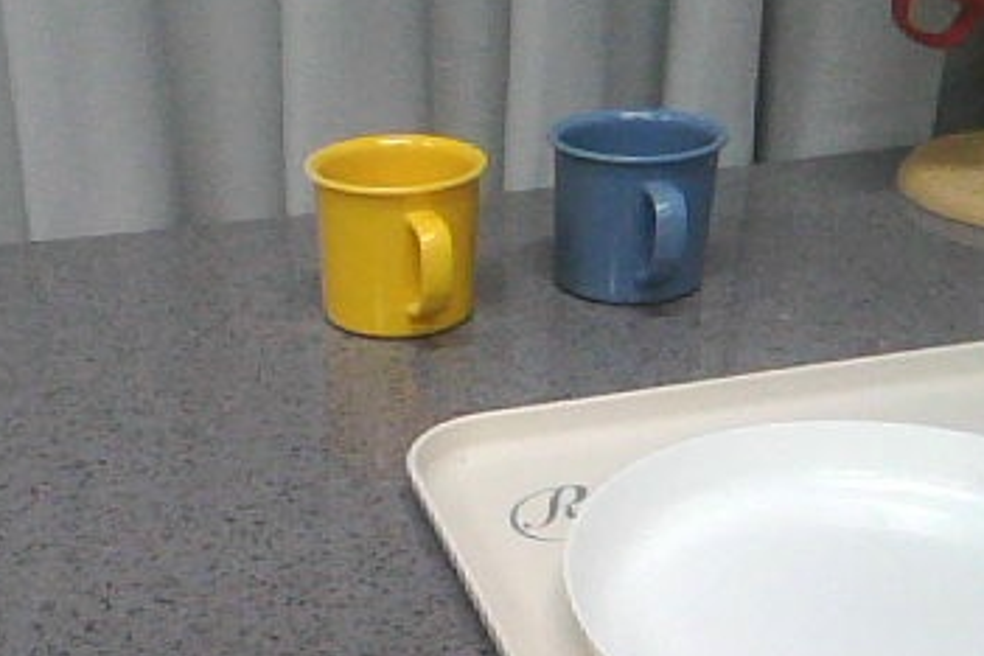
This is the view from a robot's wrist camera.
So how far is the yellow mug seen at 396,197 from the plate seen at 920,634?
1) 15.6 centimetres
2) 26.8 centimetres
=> 2
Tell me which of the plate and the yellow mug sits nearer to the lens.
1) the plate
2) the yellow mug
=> 1
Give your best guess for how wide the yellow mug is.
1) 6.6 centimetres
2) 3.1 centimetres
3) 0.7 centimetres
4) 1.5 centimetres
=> 1
